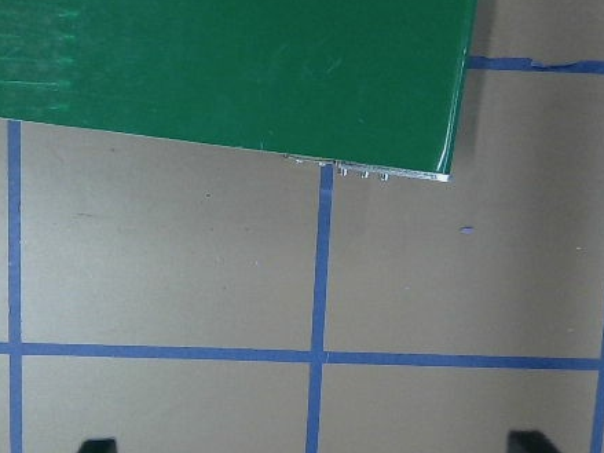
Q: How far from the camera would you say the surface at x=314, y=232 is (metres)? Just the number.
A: 0.512
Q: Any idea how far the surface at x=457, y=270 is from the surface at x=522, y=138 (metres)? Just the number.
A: 0.117
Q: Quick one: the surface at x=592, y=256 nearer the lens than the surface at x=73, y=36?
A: no
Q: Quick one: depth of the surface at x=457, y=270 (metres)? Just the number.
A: 0.526
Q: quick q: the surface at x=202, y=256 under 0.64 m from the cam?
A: yes
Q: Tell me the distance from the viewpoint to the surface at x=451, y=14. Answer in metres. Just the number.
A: 0.424
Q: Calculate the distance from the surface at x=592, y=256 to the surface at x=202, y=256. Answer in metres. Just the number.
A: 0.316
